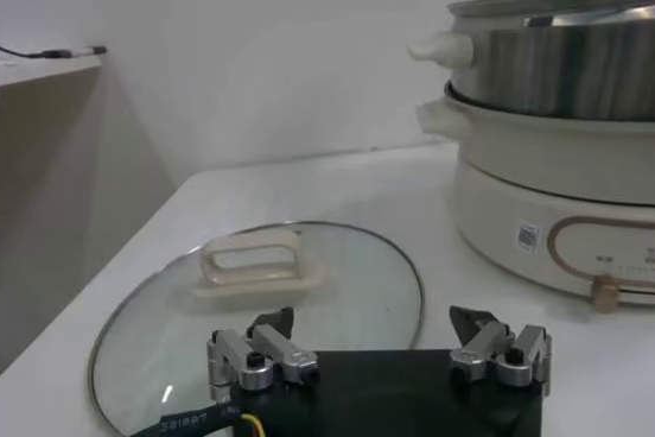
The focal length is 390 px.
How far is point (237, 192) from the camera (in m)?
0.602
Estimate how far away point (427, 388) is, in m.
0.146
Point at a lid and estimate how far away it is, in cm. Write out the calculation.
Position in the image: (171, 317)
Endpoints: (90, 363), (411, 262)
Span in pixels = √((411 − 90)² + (363 − 262)²) = 337 px
Real span ≈ 29.1 cm
Depth = focal length × real span ÷ span in pixels = 390 × 29.1 ÷ 337 = 33.7 cm
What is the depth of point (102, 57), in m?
0.619
